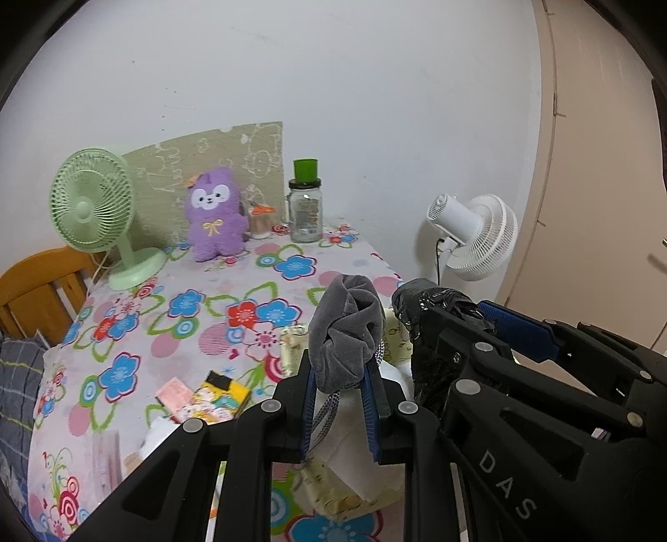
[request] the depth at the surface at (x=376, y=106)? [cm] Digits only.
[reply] 55.3
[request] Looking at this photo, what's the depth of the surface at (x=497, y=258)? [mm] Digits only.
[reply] 592
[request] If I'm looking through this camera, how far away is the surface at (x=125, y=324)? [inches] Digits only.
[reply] 13.5
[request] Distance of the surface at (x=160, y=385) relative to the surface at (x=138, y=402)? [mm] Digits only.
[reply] 43
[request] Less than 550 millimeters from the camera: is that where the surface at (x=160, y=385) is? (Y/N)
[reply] Y
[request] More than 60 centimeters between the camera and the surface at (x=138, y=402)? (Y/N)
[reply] N
